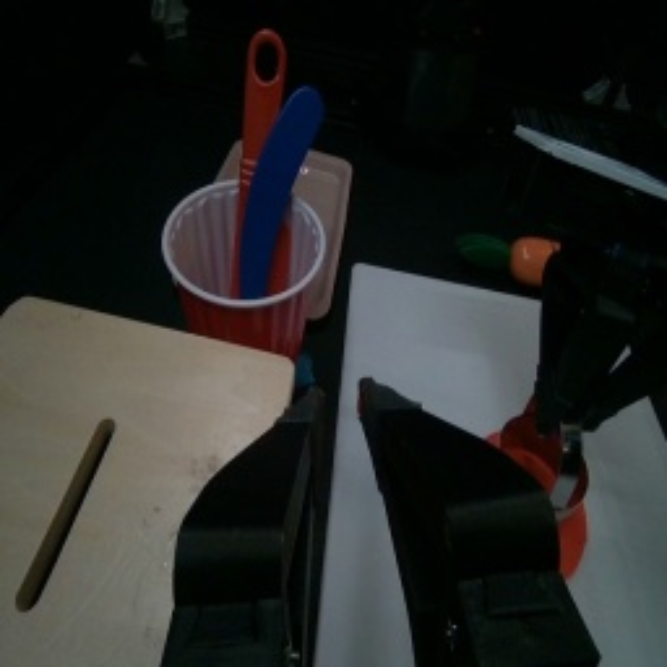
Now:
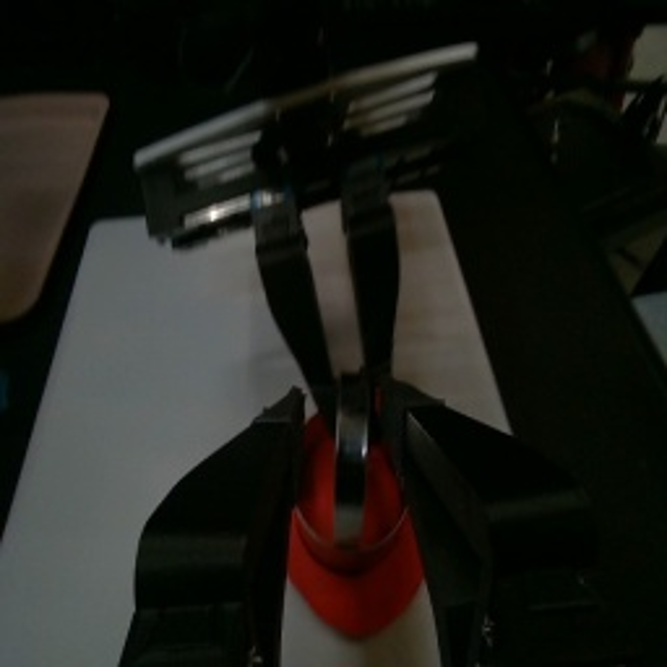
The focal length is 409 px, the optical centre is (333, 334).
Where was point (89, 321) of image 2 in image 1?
[365, 338]
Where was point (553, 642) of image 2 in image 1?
on the gripper
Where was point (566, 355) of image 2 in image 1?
out of view
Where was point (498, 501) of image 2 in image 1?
on the gripper
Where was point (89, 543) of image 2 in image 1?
hidden
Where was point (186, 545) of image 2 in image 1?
on the gripper
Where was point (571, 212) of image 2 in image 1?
out of view
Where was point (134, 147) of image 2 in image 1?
[375, 210]
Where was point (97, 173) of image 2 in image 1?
[351, 222]
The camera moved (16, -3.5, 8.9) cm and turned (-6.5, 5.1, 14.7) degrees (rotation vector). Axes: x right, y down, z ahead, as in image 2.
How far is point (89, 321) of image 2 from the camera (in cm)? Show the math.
Same point in image 1: (365, 338)
Lens distortion: small
Corrected for the turn = (365, 338) rotated by (6.5, -5.1, -14.7) degrees = (323, 288)
Shift in x = 323 − 89 = 234 px
Pixels from centre = 323 − 333 = -10 px
Depth = (focal length × move right − pixels from centre × move ahead) / shift = (409 × 16 − (-10) × 8.9) / 234 = (6544 − (-89)) / 234 = 6633 / 234 = 28.3 cm
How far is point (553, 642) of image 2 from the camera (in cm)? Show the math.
Same point in image 1: it moves with the camera, so can't triangulate
Depth ≈ 6.4 cm
